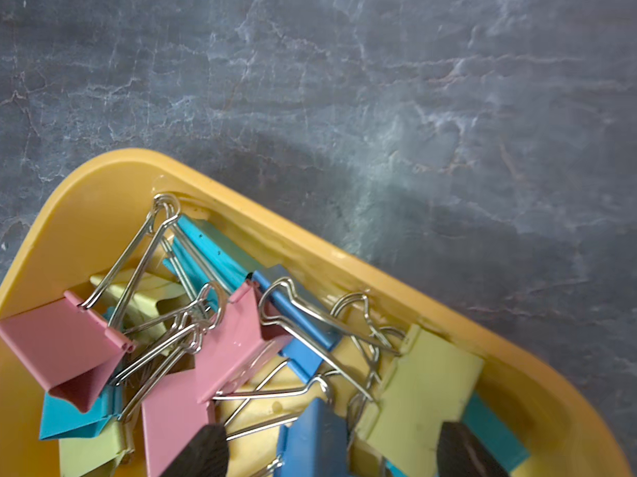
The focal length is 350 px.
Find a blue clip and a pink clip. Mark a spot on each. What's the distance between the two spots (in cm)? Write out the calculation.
Blue clip: at (497, 439), depth ~ 14.0 cm
Pink clip: at (62, 340), depth ~ 15.6 cm
Offset in the image plane ~ 19.0 cm
Depth offset = 15.6 - 14.0 = 1.6 cm
Distance = sqrt(offset in the image plane**2 + depth offset**2) = sqrt(19.0**2 + 1.6**2) = 19.1 cm
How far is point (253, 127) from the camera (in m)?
0.216
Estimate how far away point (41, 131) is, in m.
0.256
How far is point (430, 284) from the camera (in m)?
0.180
